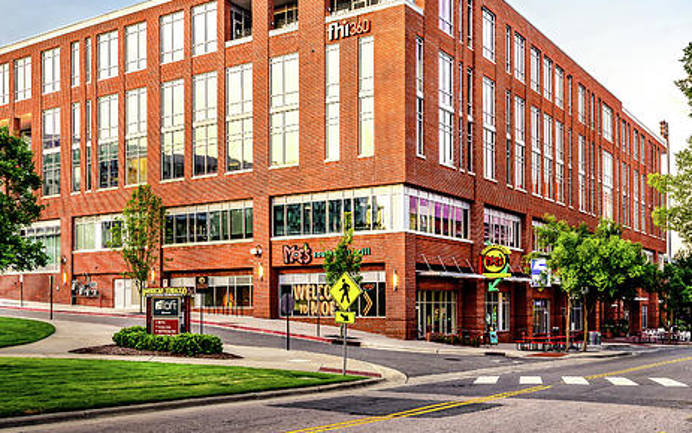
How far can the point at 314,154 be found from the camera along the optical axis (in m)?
53.1

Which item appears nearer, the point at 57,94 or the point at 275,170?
the point at 275,170

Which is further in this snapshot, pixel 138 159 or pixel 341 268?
pixel 138 159

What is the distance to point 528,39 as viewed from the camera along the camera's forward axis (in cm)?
6902

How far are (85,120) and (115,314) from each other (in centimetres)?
2097

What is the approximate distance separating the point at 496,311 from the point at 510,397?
42609mm

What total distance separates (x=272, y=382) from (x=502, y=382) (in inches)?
310

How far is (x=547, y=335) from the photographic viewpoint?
7112 centimetres

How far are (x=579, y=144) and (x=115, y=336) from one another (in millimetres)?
60522

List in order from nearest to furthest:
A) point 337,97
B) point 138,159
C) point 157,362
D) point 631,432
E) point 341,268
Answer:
point 631,432
point 157,362
point 341,268
point 337,97
point 138,159

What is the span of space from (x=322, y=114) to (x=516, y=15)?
22337mm

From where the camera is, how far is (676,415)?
55.9ft

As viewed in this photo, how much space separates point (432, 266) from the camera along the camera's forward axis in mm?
52629

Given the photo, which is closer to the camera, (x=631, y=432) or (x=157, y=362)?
(x=631, y=432)

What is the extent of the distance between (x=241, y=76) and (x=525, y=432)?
46.4 metres

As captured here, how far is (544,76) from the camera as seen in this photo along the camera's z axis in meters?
72.2

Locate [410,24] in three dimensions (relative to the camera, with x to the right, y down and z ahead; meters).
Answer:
(3.86, -11.96, 50.98)

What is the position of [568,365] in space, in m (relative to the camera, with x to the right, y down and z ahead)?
(9.43, 6.41, 36.18)

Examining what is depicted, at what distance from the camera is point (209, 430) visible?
12869 millimetres

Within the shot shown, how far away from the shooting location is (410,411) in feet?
53.7

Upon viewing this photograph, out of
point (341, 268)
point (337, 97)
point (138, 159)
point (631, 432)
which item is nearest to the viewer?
point (631, 432)

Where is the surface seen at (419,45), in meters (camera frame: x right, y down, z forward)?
(4.52, -10.91, 52.24)

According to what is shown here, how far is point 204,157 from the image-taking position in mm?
58274
